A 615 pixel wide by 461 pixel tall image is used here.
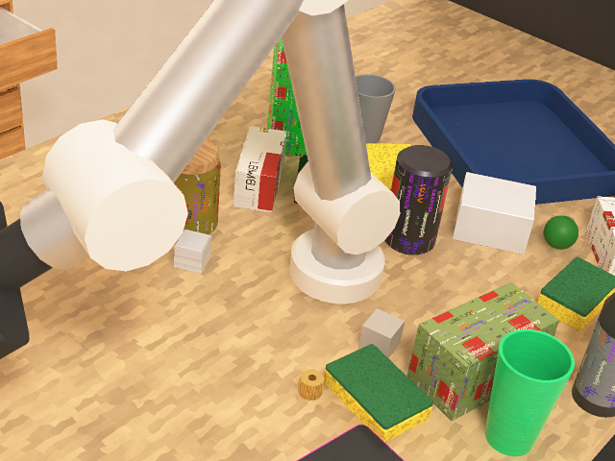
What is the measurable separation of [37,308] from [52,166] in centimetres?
34.1

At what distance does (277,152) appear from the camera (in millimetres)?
1242

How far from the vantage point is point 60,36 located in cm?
341.2

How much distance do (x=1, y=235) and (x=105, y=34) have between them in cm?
281.3

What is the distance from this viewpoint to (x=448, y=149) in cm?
134.8

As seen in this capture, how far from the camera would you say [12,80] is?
7.228ft

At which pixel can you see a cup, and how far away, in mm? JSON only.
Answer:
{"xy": [525, 395], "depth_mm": 889}

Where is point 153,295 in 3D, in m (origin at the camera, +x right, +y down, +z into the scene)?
(-0.172, 0.072, 1.085)

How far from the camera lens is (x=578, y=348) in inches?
42.70

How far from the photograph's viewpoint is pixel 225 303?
108.5 centimetres

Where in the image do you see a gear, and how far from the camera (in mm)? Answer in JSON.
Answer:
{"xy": [310, 384], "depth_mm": 971}

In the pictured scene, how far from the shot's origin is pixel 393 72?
5.145 feet

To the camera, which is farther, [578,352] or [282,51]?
[282,51]

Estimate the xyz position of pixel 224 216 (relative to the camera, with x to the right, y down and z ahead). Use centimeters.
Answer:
(-10.4, -1.7, 121.5)

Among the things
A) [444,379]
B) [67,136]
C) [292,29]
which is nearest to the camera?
[67,136]

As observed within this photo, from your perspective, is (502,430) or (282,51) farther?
(282,51)

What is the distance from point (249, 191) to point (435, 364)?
0.364 meters

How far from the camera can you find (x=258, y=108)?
1436 millimetres

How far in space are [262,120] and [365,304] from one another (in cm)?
40.9
